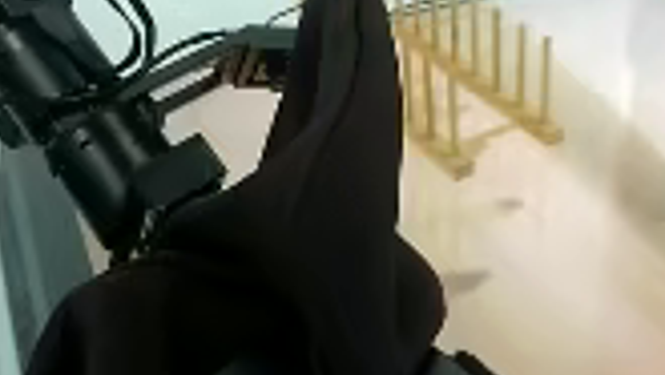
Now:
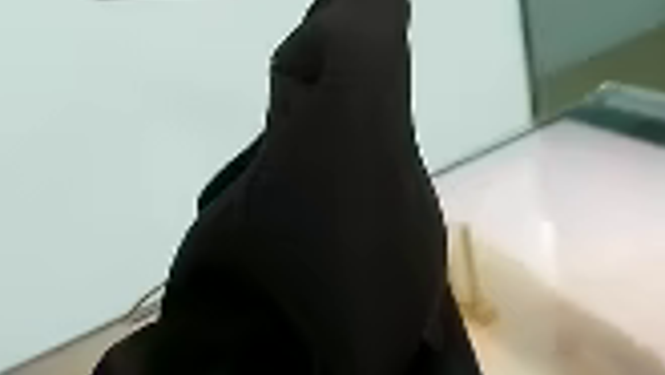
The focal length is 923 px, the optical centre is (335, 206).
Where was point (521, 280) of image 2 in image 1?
[588, 112]
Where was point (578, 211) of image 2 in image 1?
out of view
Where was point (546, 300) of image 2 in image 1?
[610, 136]
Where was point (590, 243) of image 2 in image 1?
out of view
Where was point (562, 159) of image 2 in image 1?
out of view
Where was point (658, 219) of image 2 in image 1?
out of view
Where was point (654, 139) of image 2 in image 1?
out of view
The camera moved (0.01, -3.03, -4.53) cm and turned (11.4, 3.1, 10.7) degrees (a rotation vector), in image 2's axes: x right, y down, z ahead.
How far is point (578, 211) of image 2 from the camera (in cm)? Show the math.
Match in image 1: out of view, so can't triangulate
Depth by eye ≈ 119.1 cm
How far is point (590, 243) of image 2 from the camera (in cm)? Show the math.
Match in image 1: out of view, so can't triangulate
Depth by eye ≈ 110.3 cm
